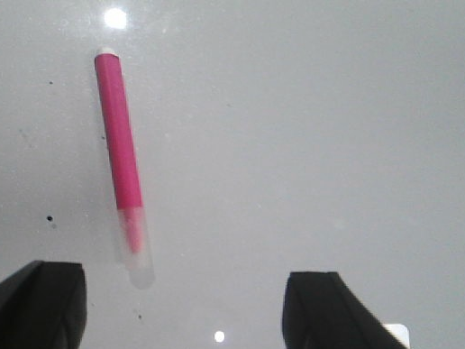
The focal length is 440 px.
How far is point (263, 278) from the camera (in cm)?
27.2
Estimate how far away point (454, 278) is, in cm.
27.7
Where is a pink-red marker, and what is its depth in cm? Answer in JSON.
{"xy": [106, 62], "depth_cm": 27.3}
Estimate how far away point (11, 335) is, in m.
0.085
